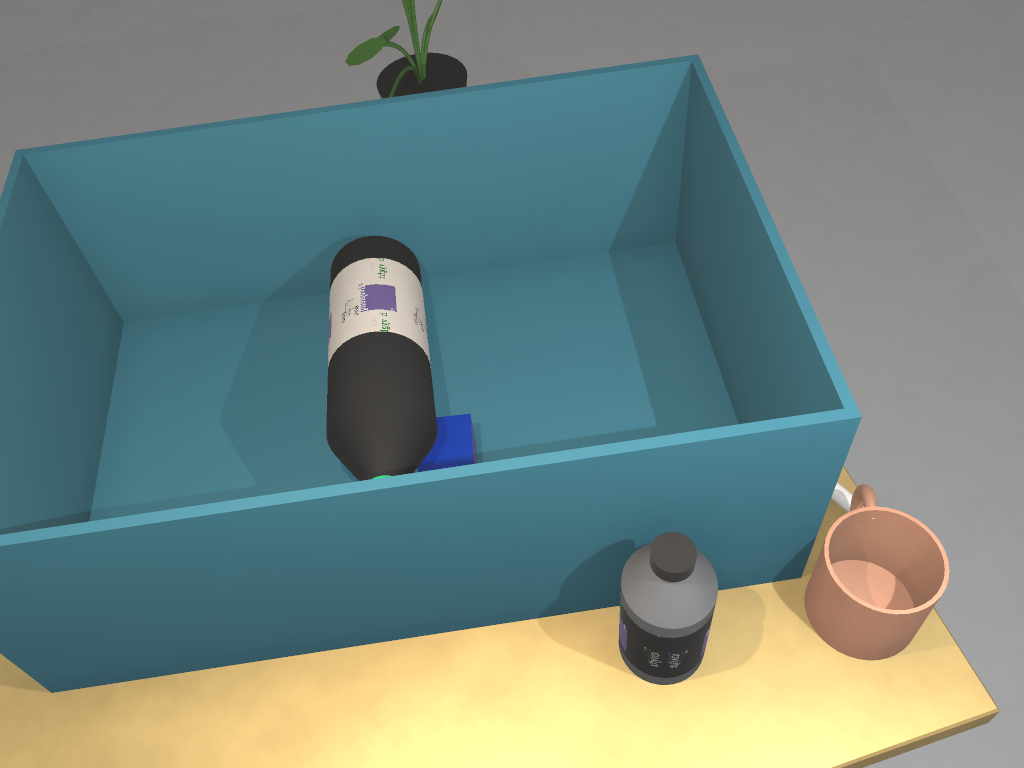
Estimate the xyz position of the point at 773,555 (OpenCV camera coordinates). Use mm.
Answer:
(199, 130, 711)

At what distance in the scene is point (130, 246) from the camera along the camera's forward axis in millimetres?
899

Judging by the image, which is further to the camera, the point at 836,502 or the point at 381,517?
the point at 836,502

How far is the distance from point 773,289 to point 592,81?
10.54 inches

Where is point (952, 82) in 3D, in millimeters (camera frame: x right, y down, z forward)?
(1113, -762, 2365)

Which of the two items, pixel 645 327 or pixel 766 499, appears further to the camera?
pixel 645 327

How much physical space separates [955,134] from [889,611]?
1.94 meters

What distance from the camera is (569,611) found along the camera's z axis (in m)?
0.74

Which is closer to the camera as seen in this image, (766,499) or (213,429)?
(766,499)

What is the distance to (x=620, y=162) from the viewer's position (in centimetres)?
89.6

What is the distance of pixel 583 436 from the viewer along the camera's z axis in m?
0.84

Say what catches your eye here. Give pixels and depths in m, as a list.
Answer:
- mug [879, 576]: 0.741 m

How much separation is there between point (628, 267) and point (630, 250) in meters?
0.03

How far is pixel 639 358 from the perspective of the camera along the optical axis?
0.90 metres

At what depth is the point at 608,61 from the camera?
252.9cm

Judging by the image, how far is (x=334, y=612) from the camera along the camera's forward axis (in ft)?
2.27

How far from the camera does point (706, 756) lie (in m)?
0.67

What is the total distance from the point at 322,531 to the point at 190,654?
7.98 inches
